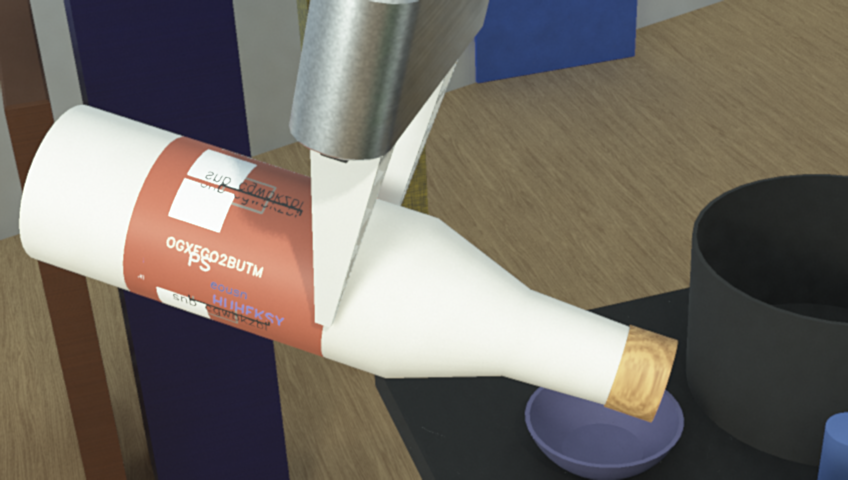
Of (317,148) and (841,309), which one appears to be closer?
(317,148)

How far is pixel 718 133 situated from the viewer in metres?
3.399

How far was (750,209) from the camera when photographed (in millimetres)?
970

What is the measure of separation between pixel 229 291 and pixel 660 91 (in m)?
3.295

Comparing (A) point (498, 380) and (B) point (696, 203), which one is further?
(B) point (696, 203)

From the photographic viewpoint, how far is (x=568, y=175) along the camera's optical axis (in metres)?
3.233

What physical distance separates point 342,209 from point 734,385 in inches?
20.97

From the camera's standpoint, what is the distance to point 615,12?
375.6 centimetres

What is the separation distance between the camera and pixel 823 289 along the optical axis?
1012 millimetres

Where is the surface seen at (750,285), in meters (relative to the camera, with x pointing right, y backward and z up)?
(0.251, -1.005, -0.035)

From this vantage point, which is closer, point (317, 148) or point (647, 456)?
point (317, 148)

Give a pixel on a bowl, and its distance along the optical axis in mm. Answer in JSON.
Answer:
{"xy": [601, 434], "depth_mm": 894}

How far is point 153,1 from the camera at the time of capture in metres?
1.672

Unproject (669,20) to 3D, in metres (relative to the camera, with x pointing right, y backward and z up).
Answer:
(0.767, -4.087, 0.685)

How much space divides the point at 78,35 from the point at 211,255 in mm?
1297

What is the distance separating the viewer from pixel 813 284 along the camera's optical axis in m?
1.012

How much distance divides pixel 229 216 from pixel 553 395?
49.2 centimetres

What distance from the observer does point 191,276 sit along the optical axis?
45.2 cm
